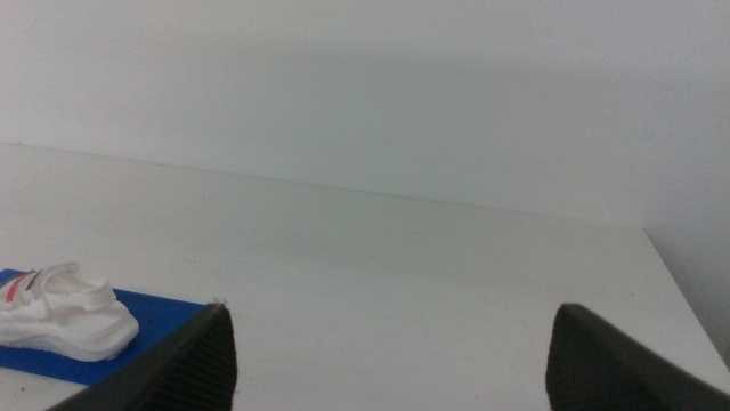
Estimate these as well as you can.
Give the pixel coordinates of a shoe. column 61, row 320
